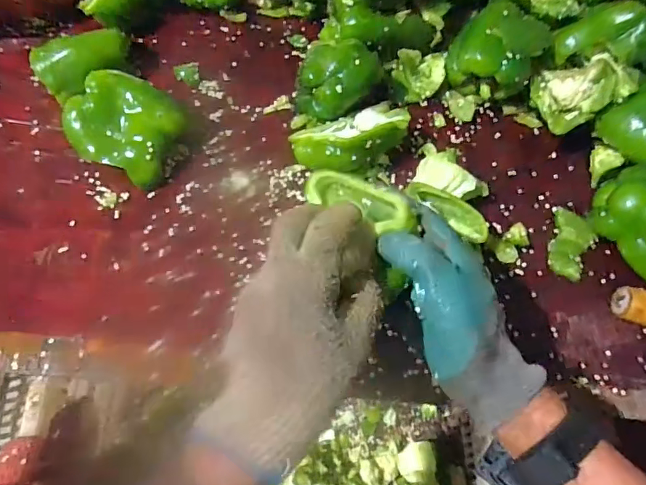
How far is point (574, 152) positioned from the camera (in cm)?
52.9

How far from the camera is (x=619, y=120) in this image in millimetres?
483

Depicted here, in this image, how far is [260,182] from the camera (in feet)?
1.600

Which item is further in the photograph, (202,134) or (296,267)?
(202,134)

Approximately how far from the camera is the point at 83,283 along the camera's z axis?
43.1 centimetres

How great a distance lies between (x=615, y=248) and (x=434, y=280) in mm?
278

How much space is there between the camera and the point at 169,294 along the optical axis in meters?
0.433

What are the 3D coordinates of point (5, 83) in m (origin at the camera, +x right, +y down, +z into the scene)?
(-0.341, -0.170, 0.513)

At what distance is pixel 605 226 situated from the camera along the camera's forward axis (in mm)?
466

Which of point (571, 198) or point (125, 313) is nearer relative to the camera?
point (125, 313)

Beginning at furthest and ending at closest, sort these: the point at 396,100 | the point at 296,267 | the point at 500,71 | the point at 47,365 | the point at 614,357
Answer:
the point at 396,100 → the point at 500,71 → the point at 614,357 → the point at 47,365 → the point at 296,267

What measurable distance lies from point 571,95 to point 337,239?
1.094 ft

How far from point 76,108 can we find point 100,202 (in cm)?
9.2

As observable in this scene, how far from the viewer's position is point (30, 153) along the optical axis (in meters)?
0.481

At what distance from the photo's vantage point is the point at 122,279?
17.14 inches

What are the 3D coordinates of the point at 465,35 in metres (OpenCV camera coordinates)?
(0.148, -0.215, 0.507)

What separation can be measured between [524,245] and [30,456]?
19.63 inches

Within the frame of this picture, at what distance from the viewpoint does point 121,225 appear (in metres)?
0.458

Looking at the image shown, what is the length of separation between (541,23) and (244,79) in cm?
31.0

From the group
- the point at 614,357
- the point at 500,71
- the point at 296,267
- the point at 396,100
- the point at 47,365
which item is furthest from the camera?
the point at 396,100

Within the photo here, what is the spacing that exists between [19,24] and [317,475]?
2.128ft

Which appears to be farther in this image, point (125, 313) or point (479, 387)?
point (125, 313)

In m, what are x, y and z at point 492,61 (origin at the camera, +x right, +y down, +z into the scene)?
(0.168, -0.179, 0.484)
